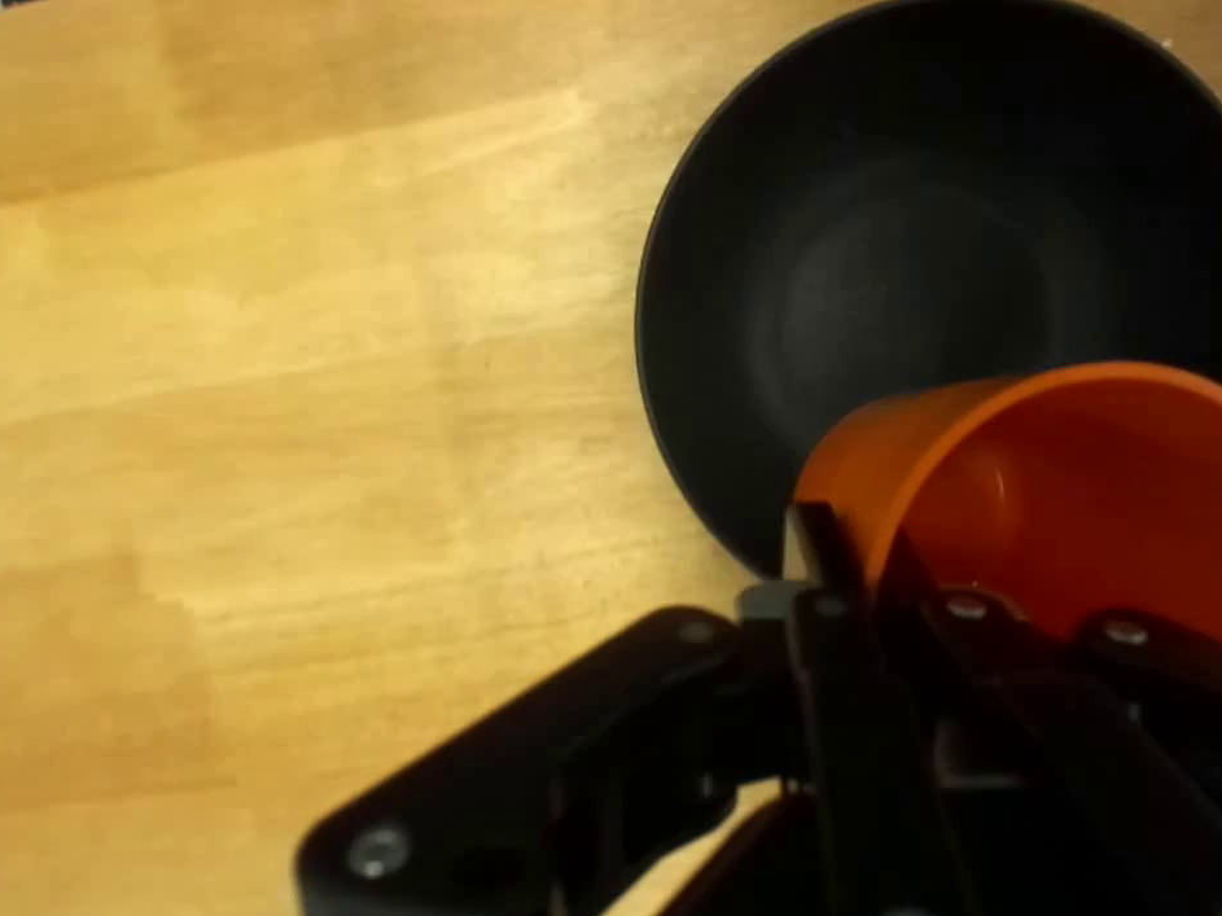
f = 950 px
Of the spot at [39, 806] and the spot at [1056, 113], the spot at [39, 806] is lower.
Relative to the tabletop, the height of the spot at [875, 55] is 5.0 centimeters.
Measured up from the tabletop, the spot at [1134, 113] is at 5.5 centimeters.
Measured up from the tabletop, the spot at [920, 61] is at 4.2 centimeters.
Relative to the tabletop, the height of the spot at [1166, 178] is 4.9 centimeters.
